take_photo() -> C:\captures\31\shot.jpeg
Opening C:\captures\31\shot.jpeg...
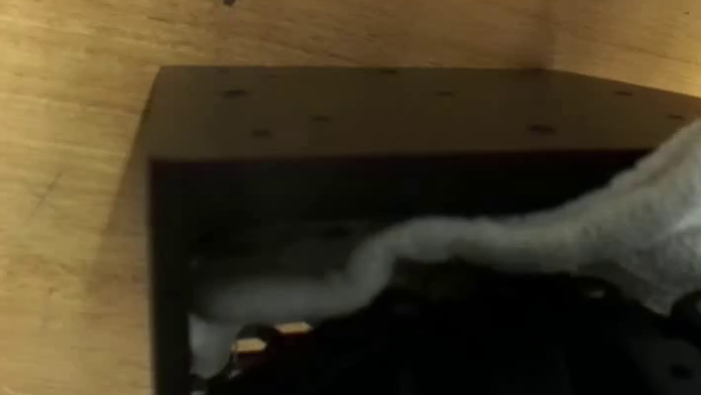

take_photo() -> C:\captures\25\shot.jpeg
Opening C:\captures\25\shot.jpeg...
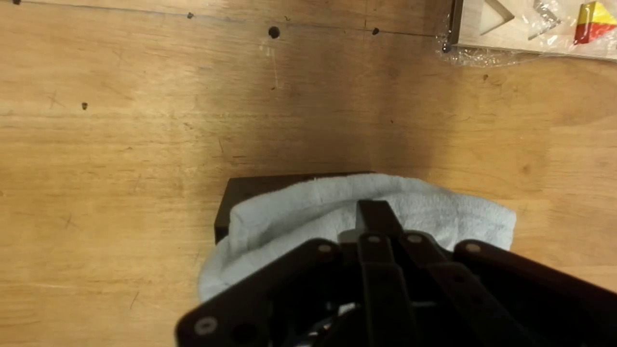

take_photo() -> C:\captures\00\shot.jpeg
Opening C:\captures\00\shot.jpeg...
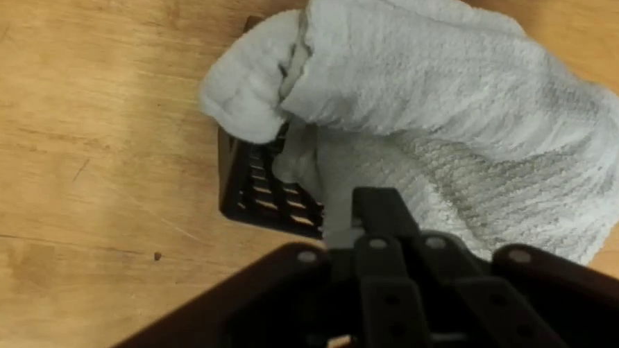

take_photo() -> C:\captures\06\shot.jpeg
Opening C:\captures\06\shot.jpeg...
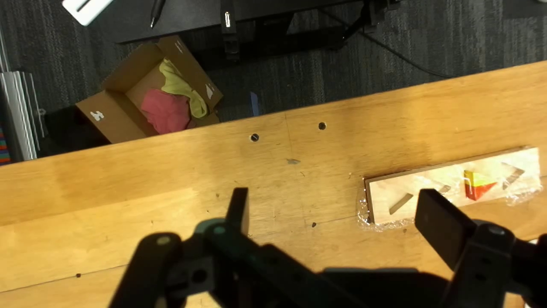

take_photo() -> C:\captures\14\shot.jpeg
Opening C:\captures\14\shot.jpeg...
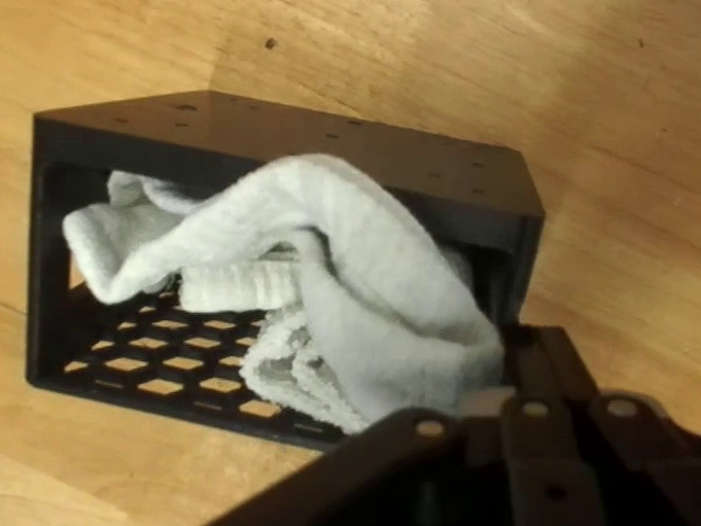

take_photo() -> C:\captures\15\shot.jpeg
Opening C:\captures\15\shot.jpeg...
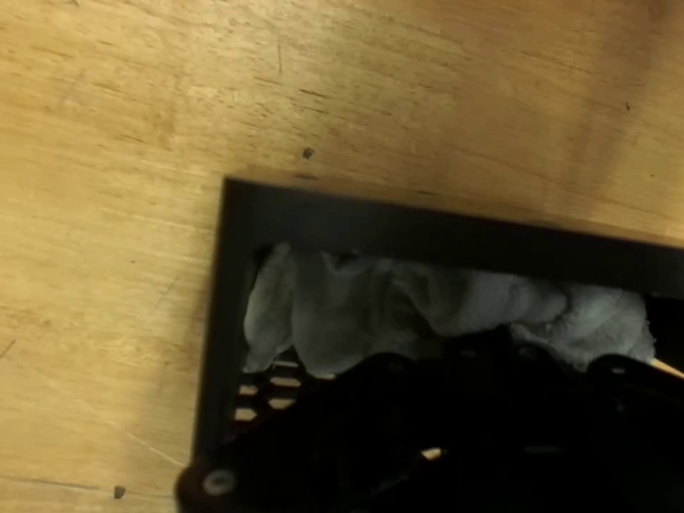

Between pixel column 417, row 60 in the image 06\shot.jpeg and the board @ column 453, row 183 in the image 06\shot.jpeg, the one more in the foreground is the board @ column 453, row 183 in the image 06\shot.jpeg.
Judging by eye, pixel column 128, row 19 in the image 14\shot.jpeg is 32.3 cm from the camera.
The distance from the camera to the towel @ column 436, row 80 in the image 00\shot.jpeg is 18.0 cm.
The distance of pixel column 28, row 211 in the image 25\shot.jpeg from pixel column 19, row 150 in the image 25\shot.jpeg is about 5.2 cm.
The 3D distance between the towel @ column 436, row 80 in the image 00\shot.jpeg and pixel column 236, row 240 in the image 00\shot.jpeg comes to 20.8 cm.
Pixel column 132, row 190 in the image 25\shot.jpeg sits 30.7 cm from the camera.
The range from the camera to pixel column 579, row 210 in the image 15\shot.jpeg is 24.0 cm.
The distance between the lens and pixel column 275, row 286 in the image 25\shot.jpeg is 9.4 cm.
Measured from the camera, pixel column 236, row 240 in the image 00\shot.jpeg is 34.8 cm away.
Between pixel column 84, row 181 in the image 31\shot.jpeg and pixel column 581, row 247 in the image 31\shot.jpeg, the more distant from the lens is pixel column 84, row 181 in the image 31\shot.jpeg.
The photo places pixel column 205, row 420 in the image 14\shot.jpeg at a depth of 21.9 cm.
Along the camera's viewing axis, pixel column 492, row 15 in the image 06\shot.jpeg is 127.0 cm out.
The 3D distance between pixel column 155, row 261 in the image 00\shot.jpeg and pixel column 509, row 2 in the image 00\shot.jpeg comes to 28.8 cm.
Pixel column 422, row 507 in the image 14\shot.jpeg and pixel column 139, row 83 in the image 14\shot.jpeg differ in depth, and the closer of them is pixel column 422, row 507 in the image 14\shot.jpeg.
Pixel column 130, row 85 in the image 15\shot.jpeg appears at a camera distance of 20.6 cm.
